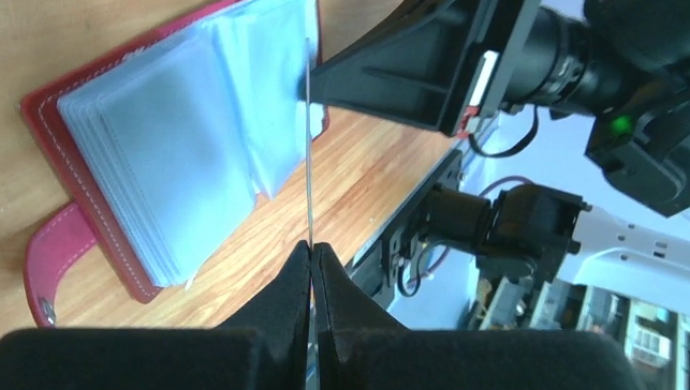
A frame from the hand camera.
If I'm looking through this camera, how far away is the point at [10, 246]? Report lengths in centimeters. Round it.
Somewhere near 15 cm.
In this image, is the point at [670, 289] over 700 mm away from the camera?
No.
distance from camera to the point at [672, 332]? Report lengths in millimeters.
Roughly 4191 mm.
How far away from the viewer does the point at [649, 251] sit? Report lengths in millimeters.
It's about 403 mm away.
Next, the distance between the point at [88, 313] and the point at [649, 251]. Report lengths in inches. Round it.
About 17 in, straight-line.
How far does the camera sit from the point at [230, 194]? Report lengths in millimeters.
Roughly 219 mm.
